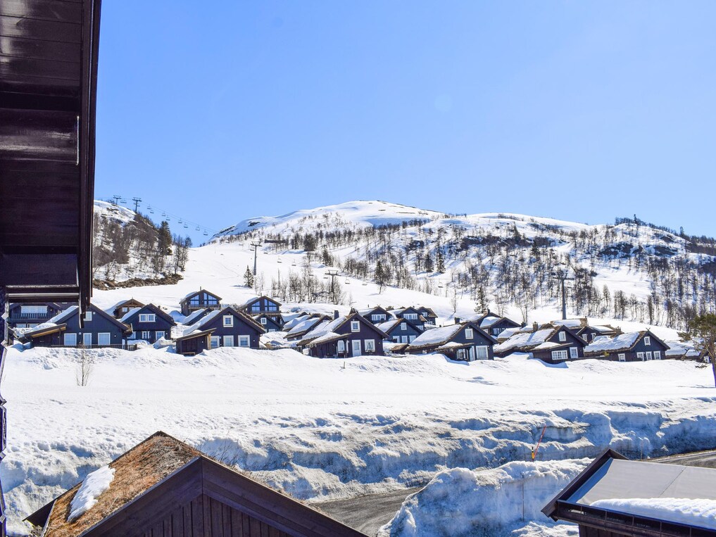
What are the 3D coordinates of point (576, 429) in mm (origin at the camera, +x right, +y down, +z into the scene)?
(10773, 7953, 27294)

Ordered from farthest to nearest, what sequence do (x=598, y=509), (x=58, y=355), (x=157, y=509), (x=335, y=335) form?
1. (x=335, y=335)
2. (x=58, y=355)
3. (x=598, y=509)
4. (x=157, y=509)

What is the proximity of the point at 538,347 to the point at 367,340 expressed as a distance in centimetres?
2014

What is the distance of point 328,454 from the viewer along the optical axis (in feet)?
72.3

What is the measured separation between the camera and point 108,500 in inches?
252

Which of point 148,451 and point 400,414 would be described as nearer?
point 148,451

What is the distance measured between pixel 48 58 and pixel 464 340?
5922 cm

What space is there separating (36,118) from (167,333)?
65.2 m

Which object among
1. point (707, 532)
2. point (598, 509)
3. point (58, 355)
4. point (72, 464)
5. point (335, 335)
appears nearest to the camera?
point (707, 532)

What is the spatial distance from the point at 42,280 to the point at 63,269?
24 cm

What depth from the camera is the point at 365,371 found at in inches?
1733

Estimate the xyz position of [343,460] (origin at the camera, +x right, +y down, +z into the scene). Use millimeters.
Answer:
(-578, 7755, 21977)

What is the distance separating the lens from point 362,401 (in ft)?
97.0

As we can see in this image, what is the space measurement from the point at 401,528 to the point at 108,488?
10834 mm

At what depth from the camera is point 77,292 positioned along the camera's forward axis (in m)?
6.70

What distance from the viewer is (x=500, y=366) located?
5093 centimetres

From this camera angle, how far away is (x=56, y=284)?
20.3 ft

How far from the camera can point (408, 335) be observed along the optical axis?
232 feet

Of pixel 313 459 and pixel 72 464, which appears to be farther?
pixel 313 459

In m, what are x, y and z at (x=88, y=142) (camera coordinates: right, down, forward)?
(-1.92, -0.90, 3.82)

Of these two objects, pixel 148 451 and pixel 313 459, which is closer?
pixel 148 451

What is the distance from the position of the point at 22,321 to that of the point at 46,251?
210 feet

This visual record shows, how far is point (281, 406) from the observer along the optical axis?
2758cm
